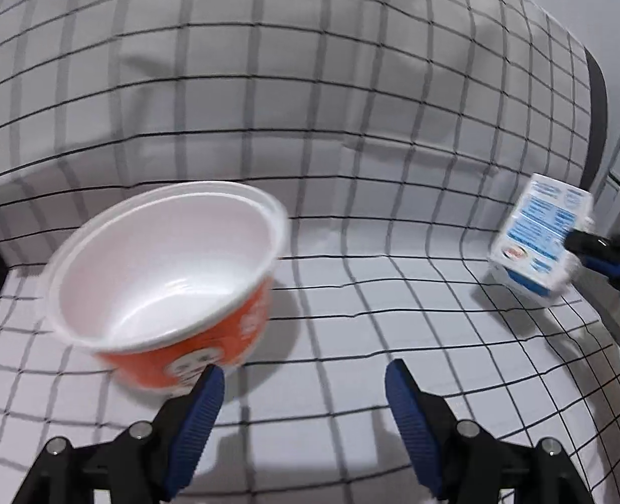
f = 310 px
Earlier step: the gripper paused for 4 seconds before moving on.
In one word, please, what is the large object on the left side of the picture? Bowl
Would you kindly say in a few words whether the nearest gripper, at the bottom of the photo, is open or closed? It is open.
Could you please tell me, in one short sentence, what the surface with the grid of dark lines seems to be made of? It seems to be made of fabric.
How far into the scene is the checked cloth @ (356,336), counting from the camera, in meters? Close to 0.204 meters.
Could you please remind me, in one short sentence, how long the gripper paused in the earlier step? The gripper paused for 4 seconds.
